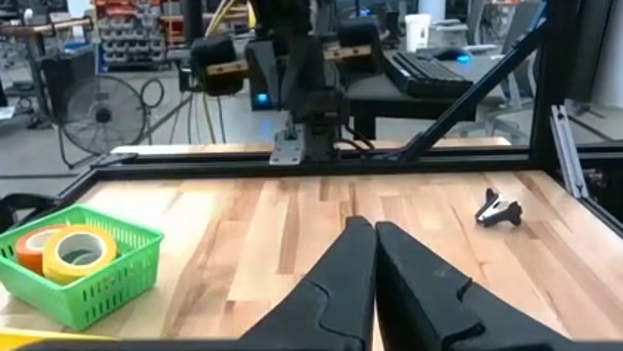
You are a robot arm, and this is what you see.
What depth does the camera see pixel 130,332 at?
42.9 cm
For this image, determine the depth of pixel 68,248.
46.5 cm
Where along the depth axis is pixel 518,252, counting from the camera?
52.3 cm
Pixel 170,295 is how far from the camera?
48.0 cm
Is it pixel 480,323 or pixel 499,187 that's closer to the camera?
Pixel 480,323
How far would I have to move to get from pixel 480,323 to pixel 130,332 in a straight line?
42.5 cm
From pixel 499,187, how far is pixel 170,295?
44.9 cm
